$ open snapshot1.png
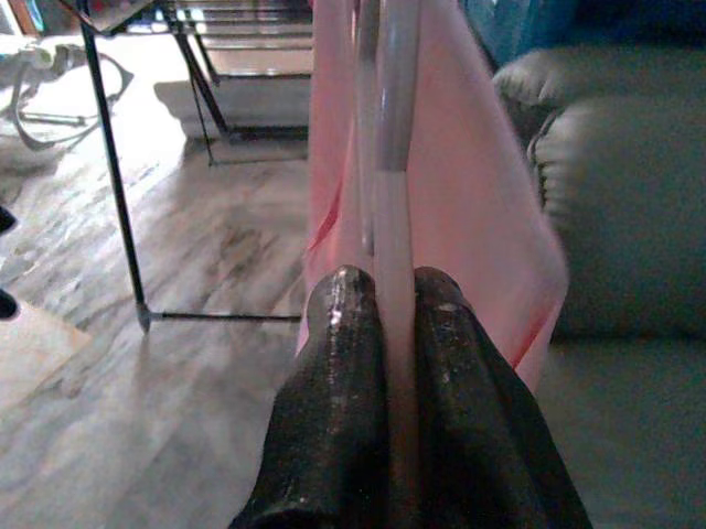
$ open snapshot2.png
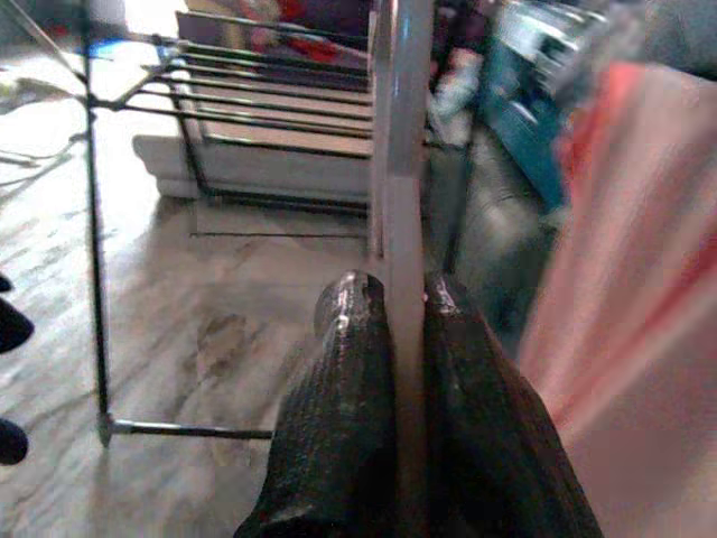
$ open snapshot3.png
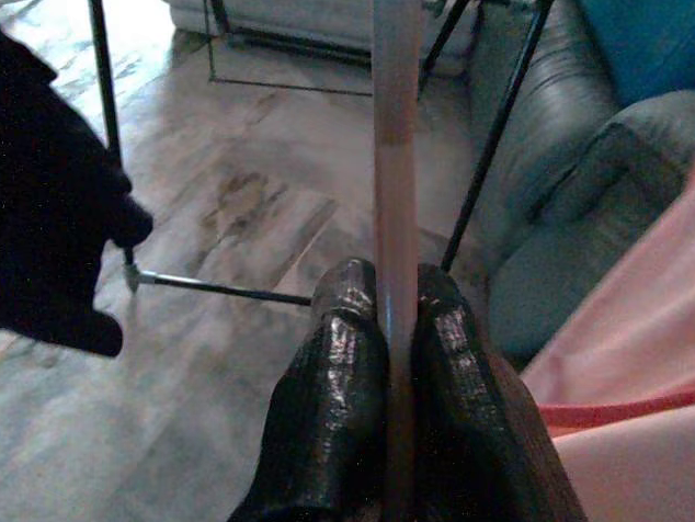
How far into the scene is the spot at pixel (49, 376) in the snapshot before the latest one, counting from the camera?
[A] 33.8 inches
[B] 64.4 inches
[A]
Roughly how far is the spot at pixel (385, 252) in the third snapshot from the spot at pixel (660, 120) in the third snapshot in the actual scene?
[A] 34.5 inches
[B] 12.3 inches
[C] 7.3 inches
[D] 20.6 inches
[D]
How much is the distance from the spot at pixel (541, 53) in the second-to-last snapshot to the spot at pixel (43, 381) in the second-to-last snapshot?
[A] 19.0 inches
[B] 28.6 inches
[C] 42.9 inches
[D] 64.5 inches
[C]
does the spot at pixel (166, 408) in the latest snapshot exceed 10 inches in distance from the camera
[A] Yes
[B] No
[A]
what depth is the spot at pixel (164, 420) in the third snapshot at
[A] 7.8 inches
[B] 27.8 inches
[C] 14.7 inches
[B]
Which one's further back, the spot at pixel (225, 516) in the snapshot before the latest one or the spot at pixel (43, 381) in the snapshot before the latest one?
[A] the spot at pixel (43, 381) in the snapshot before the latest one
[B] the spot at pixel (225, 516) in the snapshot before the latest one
[A]
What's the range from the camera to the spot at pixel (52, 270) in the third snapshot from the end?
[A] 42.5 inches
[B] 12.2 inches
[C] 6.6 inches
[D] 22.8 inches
[A]
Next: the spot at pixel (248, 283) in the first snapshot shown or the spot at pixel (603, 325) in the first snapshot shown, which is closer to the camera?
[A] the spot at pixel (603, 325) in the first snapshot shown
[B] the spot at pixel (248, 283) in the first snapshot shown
[A]
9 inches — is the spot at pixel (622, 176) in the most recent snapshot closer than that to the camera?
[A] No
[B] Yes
[A]
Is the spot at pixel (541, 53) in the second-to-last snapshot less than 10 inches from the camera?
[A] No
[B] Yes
[A]
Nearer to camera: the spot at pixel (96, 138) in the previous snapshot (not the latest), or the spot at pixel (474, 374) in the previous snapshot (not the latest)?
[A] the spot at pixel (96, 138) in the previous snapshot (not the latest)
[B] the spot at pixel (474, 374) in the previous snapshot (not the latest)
[B]
